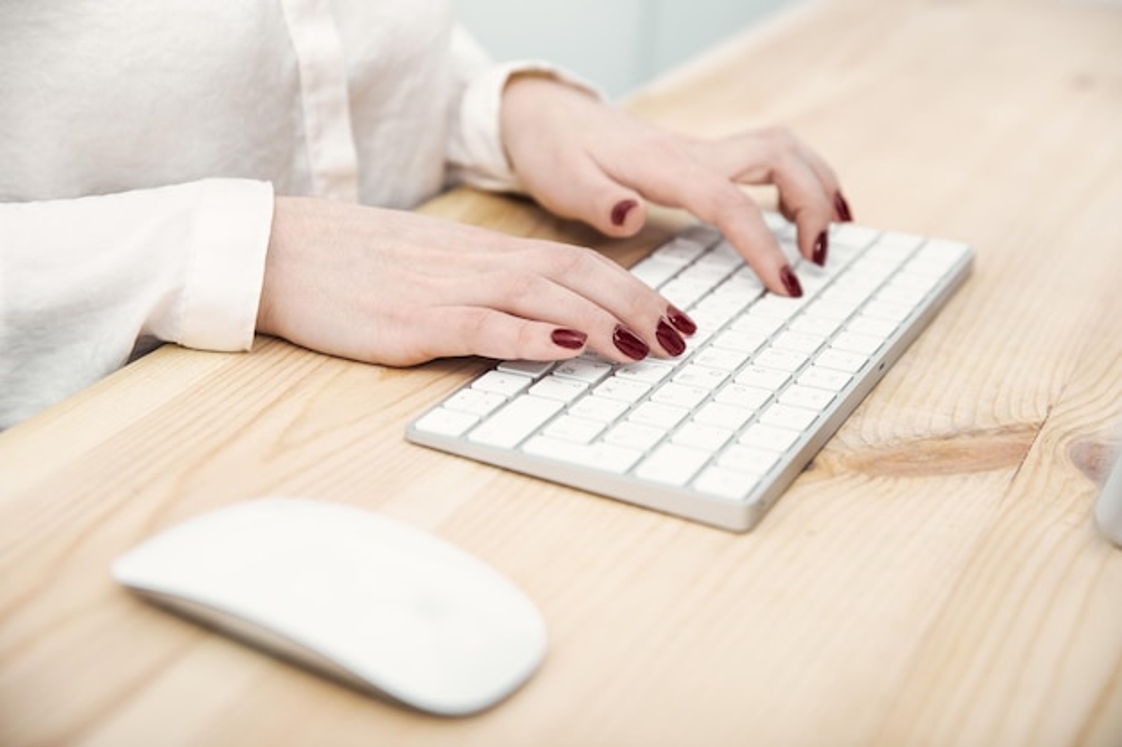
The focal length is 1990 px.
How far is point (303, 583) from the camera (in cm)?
54.7
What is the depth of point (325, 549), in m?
0.561
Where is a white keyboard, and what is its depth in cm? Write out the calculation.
Location: (719, 380)
Edges: (413, 439), (966, 273)
Span in the image = sqrt((966 - 413)**2 + (439 - 273)**2) = 577 px
Physical span ~ 19.7 cm
Depth = focal length * physical span / span in the image = 1990 * 19.7 / 577 = 67.9 cm
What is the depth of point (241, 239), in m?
0.704
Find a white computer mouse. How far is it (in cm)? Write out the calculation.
Location: (350, 599)
Edges: (128, 552), (543, 652)
Span in the image = sqrt((543 - 128)**2 + (652 - 552)**2) = 427 px
Physical span ~ 11.8 cm
Depth = focal length * physical span / span in the image = 1990 * 11.8 / 427 = 55.0 cm
